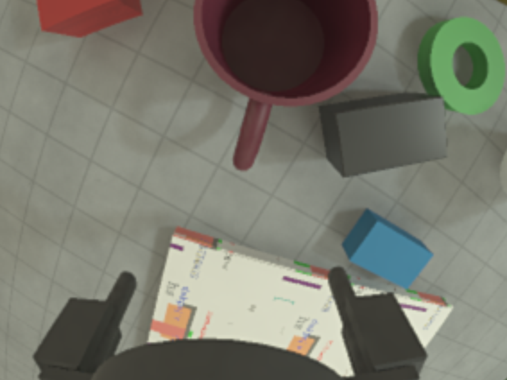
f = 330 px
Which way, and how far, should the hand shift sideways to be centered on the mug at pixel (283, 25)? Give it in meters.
Around 0.030 m to the right.
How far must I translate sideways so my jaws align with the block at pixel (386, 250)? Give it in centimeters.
Best guess: 10.1 cm to the right.
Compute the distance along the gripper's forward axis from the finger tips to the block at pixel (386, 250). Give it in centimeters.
6.6 cm or so.
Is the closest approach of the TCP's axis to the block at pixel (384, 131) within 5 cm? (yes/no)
no
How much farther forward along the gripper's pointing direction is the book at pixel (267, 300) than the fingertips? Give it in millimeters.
Still 75 mm.
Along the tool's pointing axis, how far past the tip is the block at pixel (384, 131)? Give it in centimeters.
Around 4.9 cm to go.
